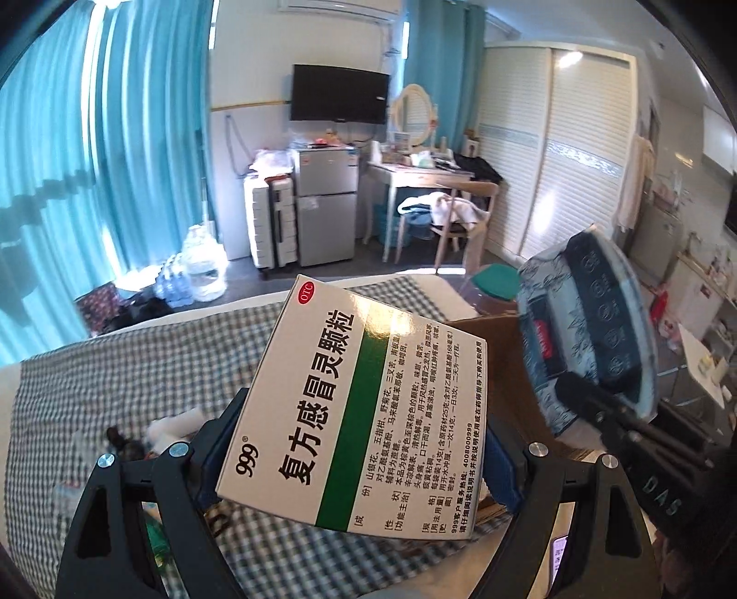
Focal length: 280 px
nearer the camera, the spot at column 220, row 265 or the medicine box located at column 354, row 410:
medicine box located at column 354, row 410
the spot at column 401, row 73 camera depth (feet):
5.1
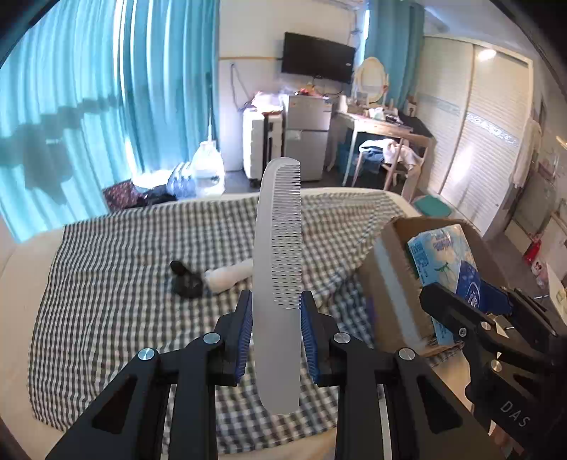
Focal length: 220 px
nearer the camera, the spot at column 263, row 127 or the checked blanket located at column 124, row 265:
checked blanket located at column 124, row 265
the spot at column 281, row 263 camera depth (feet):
0.4
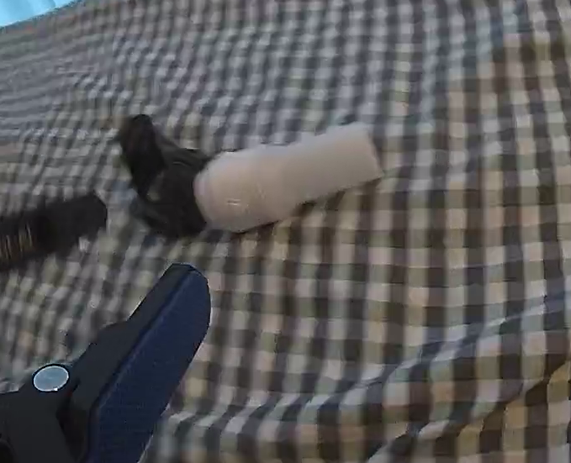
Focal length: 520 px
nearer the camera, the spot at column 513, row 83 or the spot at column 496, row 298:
spot at column 496, row 298
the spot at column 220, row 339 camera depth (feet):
0.9
